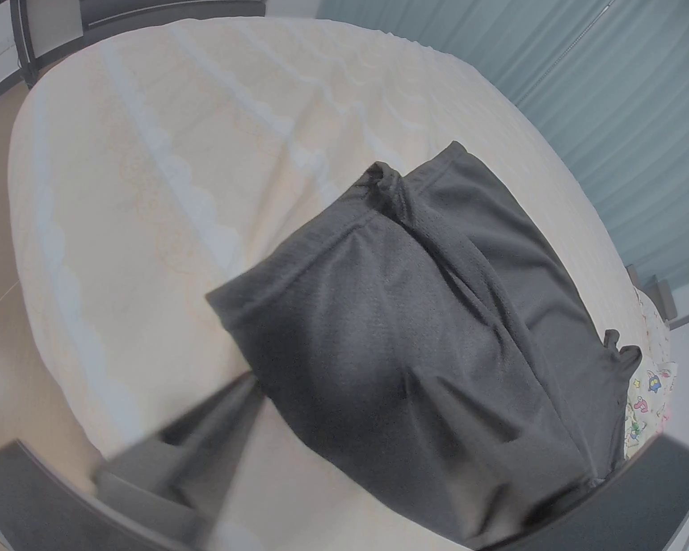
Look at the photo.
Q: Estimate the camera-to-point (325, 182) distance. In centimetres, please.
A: 13.3 cm
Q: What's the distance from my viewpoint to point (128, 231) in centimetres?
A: 8.2 cm
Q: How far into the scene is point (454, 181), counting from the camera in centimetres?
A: 18.9 cm
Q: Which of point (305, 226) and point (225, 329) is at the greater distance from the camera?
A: Point (305, 226)
